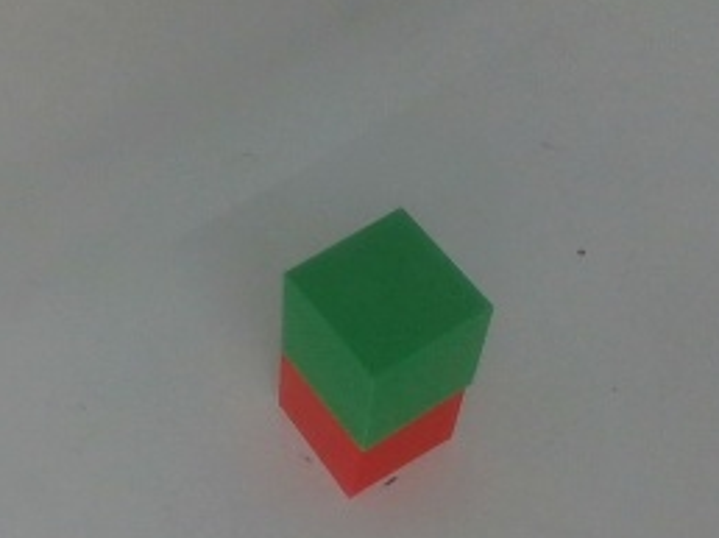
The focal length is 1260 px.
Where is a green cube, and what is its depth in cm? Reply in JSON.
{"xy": [385, 310], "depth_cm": 40.4}
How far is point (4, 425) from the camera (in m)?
0.496
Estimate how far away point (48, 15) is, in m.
0.615
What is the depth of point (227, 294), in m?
0.529
